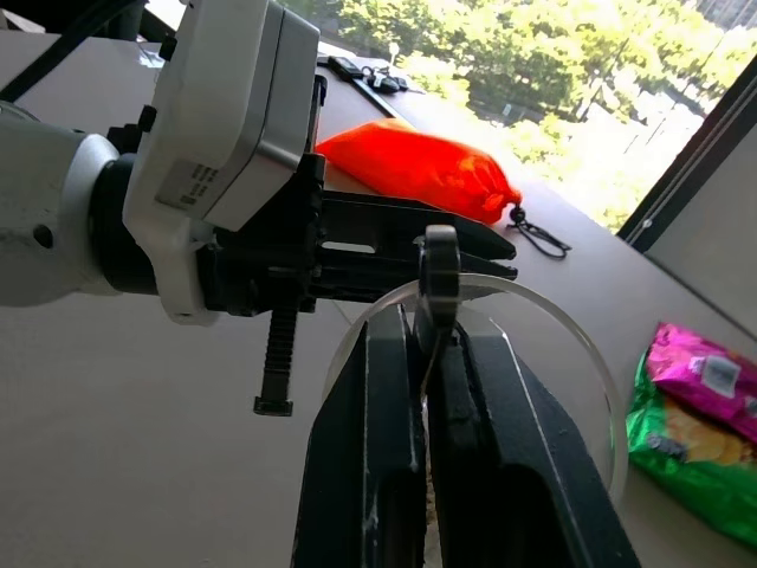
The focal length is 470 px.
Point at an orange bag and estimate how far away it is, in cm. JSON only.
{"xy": [403, 162], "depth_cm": 44.5}
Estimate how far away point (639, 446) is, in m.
0.31
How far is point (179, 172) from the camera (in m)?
0.11
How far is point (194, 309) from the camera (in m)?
0.16
